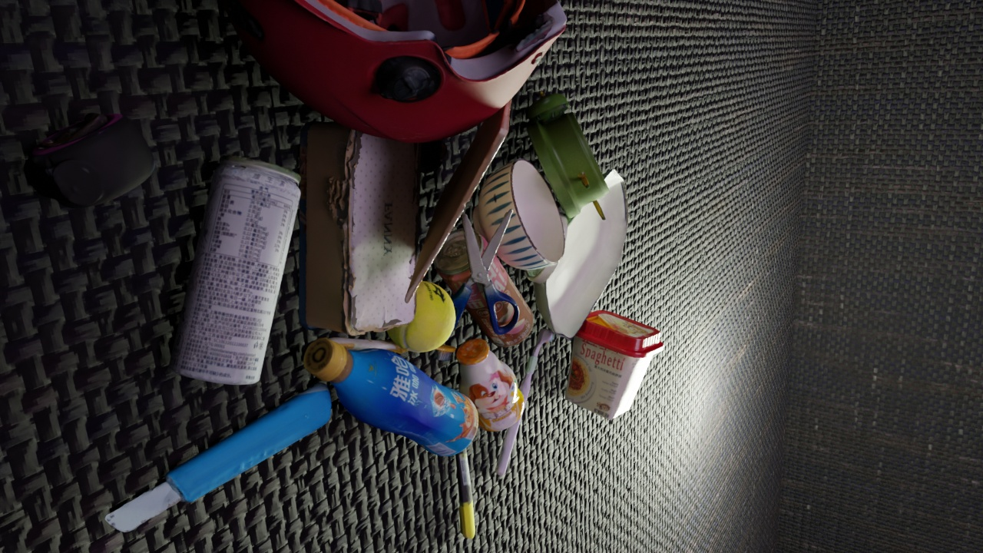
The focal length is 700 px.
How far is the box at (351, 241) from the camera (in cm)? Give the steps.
Endpoints: (359, 132), (358, 335)
Physical size ≈ 16.5 cm
Apparent size = √((359 − 358)² + (335 − 132)²) = 203 px
Depth = focal length × physical size / apparent size = 700 × 16.5 / 203 = 56.9 cm
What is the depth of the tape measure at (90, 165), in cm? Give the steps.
Endpoints: (31, 182), (140, 127)
Physical size ≈ 6.7 cm
Apparent size = √((140 − 31)² + (182 − 127)²) = 122 px
Depth = focal length × physical size / apparent size = 700 × 6.7 / 122 = 38.4 cm
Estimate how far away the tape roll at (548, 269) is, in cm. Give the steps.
Endpoints: (568, 221), (531, 281)
Physical size ≈ 8.3 cm
Apparent size = √((568 − 531)² + (281 − 221)²) = 70 px
Depth = focal length × physical size / apparent size = 700 × 8.3 / 70 = 83.0 cm
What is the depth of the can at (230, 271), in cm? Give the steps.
Endpoints: (262, 161), (212, 382)
Physical size ≈ 15.2 cm
Apparent size = √((262 − 212)² + (382 − 161)²) = 227 px
Depth = focal length × physical size / apparent size = 700 × 15.2 / 227 = 46.9 cm
